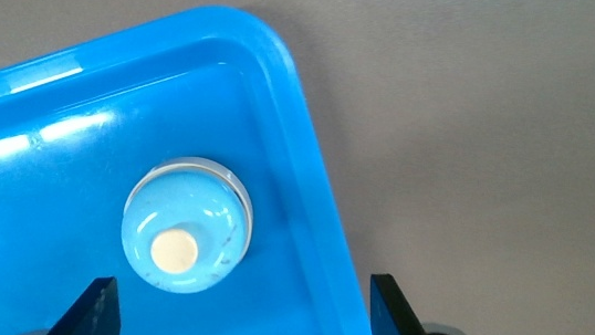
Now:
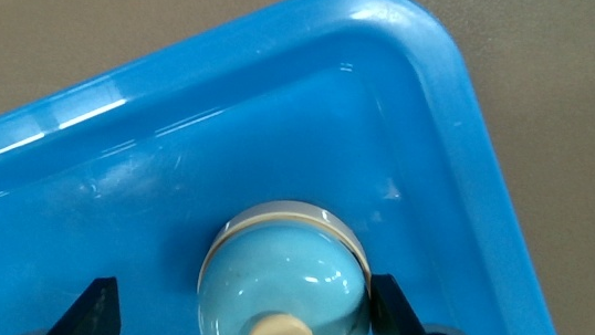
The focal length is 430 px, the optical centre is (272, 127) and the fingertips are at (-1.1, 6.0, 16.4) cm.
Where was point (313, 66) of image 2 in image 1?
[201, 61]
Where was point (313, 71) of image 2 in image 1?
[202, 64]
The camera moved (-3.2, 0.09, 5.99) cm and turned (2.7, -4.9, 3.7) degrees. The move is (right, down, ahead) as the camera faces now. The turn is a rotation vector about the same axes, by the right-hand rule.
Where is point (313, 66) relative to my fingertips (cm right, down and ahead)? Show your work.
Same point in image 1: (201, 61)
Lens distortion: small
Corrected for the turn = (201, 61) rotated by (-2.7, 4.9, -3.7) degrees = (235, 86)
Parallax in x = 235 - 313 = -78 px
Pixels from centre = 235 - 272 = -37 px
Depth = (focal length * move right - pixels from centre * move ahead) / parallax = (430 * (-3.2) - (-37) * 5.99) / (-78) = (-1376 - (-221.63)) / (-78) = -1154.37 / (-78) = 14.8 cm
Right of the camera = (x - centre x) * depth / focal length = (313 - 272) * 14.8 / 430 = 1.4 cm
Down from the camera = (y - centre y) * depth / focal length = (66 - 127) * 14.8 / 430 = -2.1 cm
From the fingertips = (right, down, depth) - fingertips = (1.4, -2.1, 14.8) - (-1.1, 6.0, 16.4) = (2.5, -8.1, -1.6) cm
Would the fingertips close on that exact spot? no
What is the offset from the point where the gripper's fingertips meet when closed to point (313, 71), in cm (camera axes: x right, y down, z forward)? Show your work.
Same point in image 1: (202, 64)
Lens distortion: small
Corrected for the turn = (202, 64) rotated by (-2.7, 4.9, -3.7) degrees = (236, 89)
Parallax in x = 236 - 313 = -77 px
Pixels from centre = 236 - 272 = -36 px
Depth = (focal length * move right - pixels from centre * move ahead) / parallax = (430 * (-3.2) - (-36) * 5.99) / (-77) = (-1376 - (-215.64)) / (-77) = -1160.36 / (-77) = 15.1 cm
Right of the camera = (x - centre x) * depth / focal length = (313 - 272) * 15.1 / 430 = 1.4 cm
Down from the camera = (y - centre y) * depth / focal length = (71 - 127) * 15.1 / 430 = -2.0 cm
From the fingertips = (right, down, depth) - fingertips = (1.4, -2.0, 15.1) - (-1.1, 6.0, 16.4) = (2.5, -8.0, -1.3) cm
Would the fingertips close on that exact spot? no
